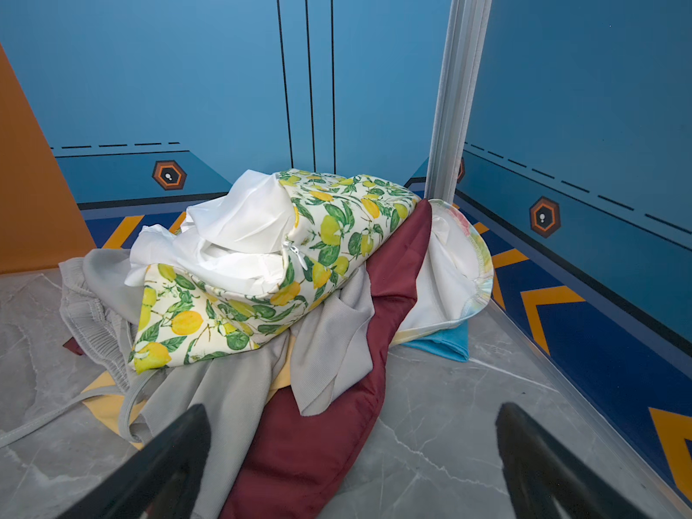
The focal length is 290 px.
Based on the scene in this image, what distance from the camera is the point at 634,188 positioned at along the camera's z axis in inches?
10.11

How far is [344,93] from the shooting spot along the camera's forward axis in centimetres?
44.9

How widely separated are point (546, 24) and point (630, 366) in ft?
1.153

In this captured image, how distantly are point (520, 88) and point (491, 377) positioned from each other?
1.098 ft

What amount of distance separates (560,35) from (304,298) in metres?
0.376

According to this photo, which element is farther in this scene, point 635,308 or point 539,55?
point 539,55

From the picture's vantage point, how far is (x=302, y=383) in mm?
237

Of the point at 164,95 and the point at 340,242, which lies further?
the point at 164,95

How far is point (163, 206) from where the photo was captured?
47.3cm

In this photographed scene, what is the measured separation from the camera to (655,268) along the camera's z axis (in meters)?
0.250

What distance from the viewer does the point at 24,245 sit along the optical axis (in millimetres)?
455

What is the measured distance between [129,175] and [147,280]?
26.9 cm

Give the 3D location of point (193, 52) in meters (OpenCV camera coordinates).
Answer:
(-0.203, -0.257, 0.384)

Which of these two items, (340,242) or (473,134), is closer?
(340,242)

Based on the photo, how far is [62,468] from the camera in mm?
232

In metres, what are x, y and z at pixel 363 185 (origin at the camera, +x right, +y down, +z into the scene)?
(0.024, -0.096, 0.399)

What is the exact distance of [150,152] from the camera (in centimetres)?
43.2
